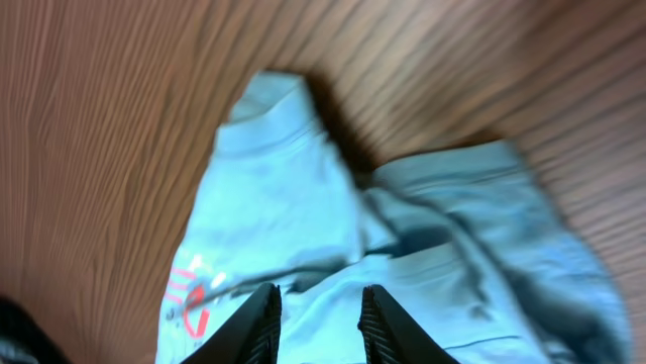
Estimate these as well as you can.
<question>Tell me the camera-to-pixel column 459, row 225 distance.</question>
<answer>Roughly 155 mm</answer>
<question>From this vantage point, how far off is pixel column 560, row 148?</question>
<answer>Roughly 132 mm</answer>
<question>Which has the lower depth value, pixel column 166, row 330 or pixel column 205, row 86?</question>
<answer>Pixel column 205, row 86</answer>
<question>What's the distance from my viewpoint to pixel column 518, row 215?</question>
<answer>Roughly 147 mm</answer>
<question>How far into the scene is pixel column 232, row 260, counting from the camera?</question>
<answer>Roughly 225 mm</answer>
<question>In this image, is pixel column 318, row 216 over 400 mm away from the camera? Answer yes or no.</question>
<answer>No</answer>
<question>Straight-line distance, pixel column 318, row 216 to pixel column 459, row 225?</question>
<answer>Roughly 70 mm</answer>
